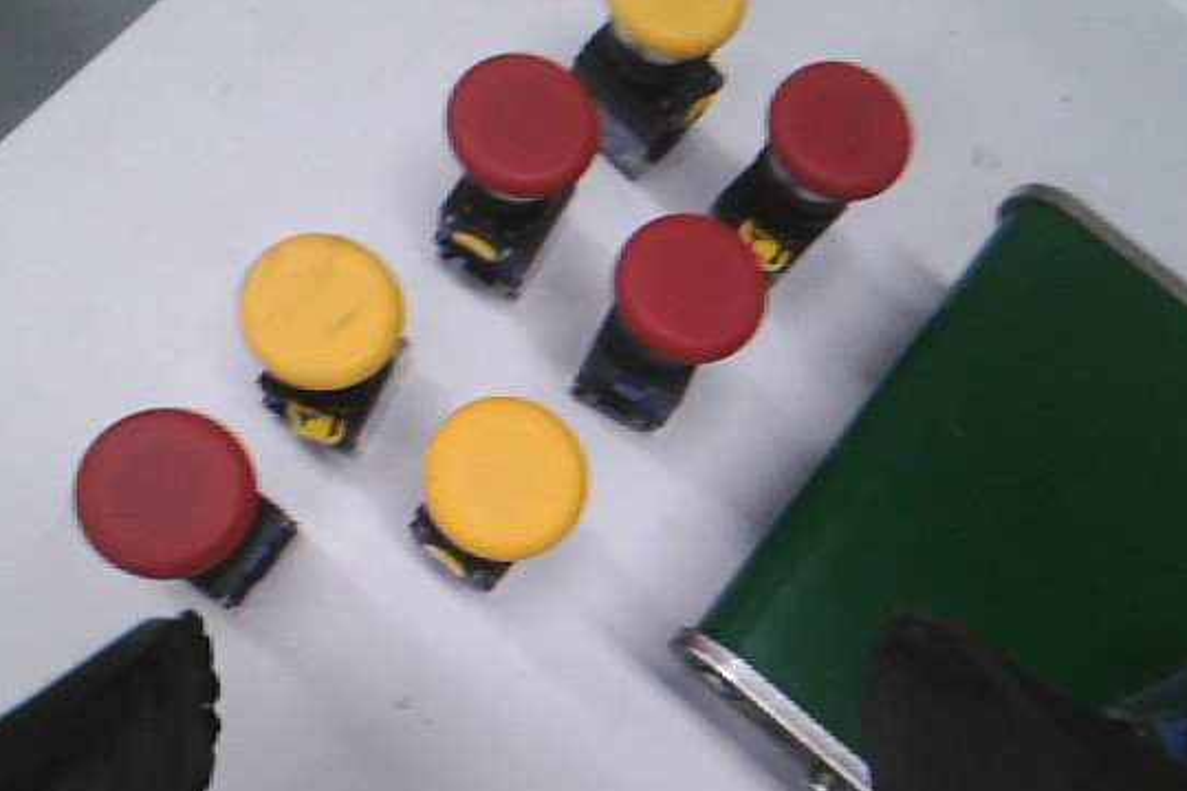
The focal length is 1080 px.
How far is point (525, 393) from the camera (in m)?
0.33
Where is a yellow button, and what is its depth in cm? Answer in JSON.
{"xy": [320, 300], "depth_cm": 25.0}
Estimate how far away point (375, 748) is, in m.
0.30
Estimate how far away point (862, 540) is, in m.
0.26
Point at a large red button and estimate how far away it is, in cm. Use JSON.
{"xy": [688, 280], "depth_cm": 26.1}
